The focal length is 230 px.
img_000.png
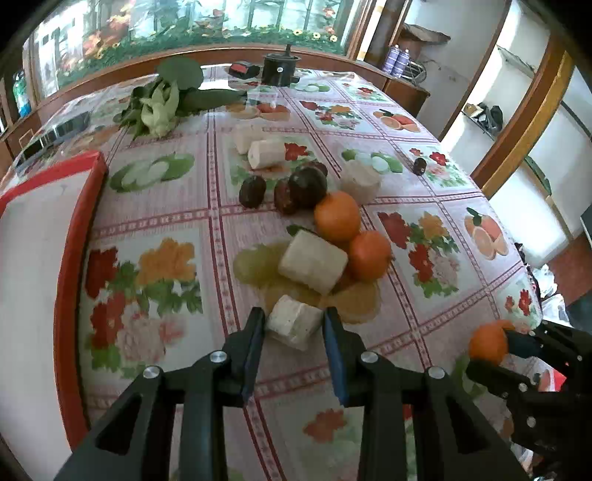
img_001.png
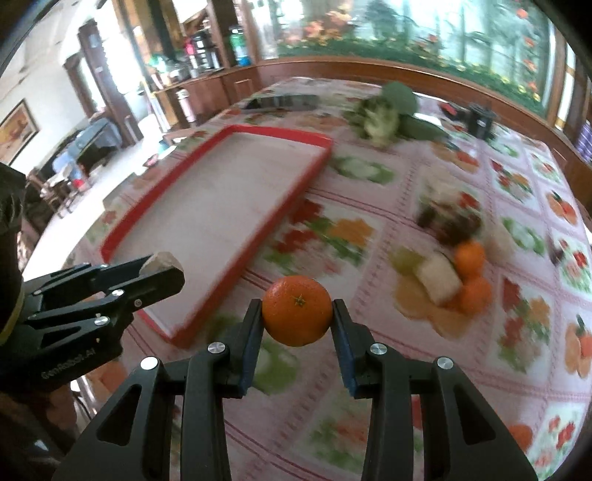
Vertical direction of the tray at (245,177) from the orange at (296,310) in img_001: up
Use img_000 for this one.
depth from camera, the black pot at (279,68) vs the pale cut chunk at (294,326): farther
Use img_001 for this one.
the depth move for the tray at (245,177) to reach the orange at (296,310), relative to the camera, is closer
